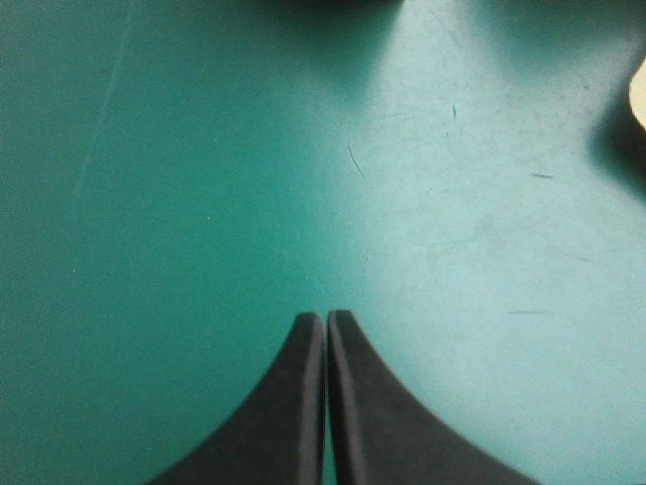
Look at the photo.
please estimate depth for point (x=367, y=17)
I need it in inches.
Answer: 10.3
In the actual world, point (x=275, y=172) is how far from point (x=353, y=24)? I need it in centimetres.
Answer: 9.1
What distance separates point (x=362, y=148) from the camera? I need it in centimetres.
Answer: 23.9
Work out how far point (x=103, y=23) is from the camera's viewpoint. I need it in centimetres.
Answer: 28.7
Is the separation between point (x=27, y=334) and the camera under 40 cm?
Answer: Yep
